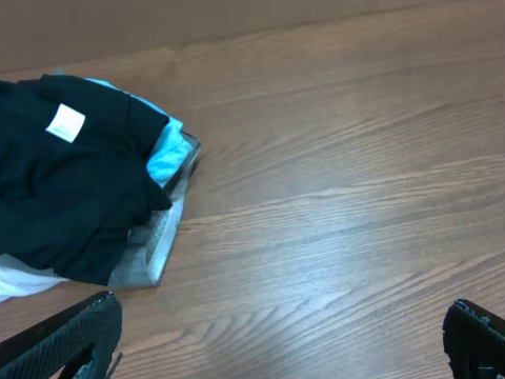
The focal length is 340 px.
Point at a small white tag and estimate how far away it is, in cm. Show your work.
Pixel: (65, 125)
Edges: (59, 137), (73, 110)
Span in the image = √((73 − 59)² + (137 − 110)²) = 30 px
True span ≈ 3.2 cm
Distance from the camera = focal length × true span ÷ span in the image = 340 × 3.2 ÷ 30 = 36.3 cm
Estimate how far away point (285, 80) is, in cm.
65.8
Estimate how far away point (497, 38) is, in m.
0.716
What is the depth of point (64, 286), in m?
0.501
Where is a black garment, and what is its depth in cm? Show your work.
Pixel: (48, 200)
Edges: (48, 267), (78, 78)
Span in the image = √((78 − 48)² + (267 − 78)²) = 191 px
True span ≈ 20.7 cm
Distance from the camera = focal length × true span ÷ span in the image = 340 × 20.7 ÷ 191 = 36.8 cm
